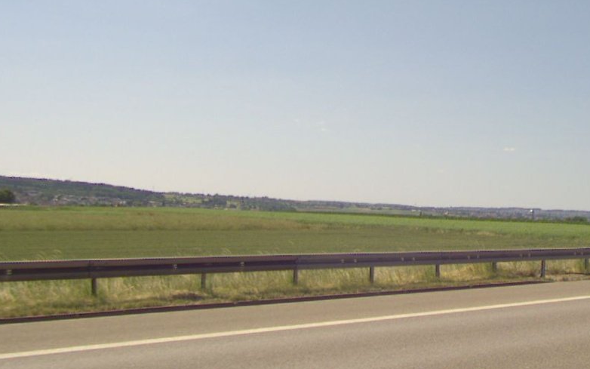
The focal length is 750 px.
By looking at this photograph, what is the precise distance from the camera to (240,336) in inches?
378

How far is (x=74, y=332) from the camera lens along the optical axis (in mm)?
10274

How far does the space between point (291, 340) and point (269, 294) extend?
4568 mm

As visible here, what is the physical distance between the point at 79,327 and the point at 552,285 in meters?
10.9

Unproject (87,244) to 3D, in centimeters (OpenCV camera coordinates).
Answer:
(-1311, 372, 4978)

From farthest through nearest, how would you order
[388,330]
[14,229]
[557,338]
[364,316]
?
[14,229]
[364,316]
[388,330]
[557,338]

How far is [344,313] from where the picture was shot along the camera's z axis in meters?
12.0

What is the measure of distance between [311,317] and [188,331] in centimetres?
211

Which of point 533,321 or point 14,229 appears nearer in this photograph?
point 533,321

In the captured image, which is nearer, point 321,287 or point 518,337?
point 518,337

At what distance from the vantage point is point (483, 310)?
12.1 metres

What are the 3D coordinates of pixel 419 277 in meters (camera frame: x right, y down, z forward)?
(2.83, 2.03, 16.65)

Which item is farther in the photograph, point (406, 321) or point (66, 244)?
point (66, 244)

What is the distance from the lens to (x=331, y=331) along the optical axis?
10136 millimetres

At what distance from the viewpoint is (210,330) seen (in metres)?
10.3

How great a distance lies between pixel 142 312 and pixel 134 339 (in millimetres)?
2746

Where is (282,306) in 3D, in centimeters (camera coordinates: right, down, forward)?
(-19, 205, 1304)

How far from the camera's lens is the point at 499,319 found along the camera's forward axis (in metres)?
11.0

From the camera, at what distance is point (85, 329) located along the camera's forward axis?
10560 mm

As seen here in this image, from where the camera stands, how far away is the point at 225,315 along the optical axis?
1186 centimetres

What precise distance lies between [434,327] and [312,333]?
1754mm

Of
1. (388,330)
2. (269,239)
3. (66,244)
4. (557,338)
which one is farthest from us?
(269,239)

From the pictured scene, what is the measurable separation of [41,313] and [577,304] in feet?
29.2
